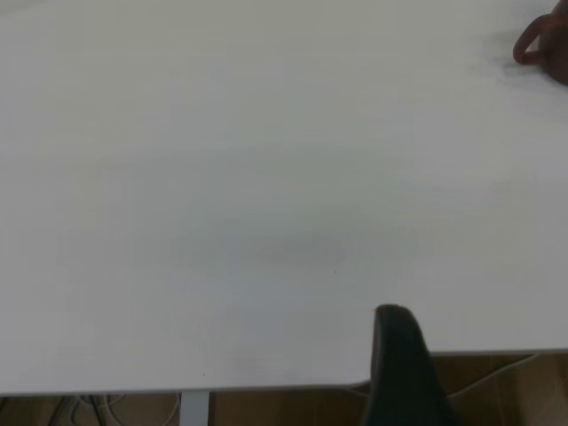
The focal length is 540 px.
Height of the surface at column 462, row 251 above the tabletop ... 0 mm
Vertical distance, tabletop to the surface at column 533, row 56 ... 16 mm
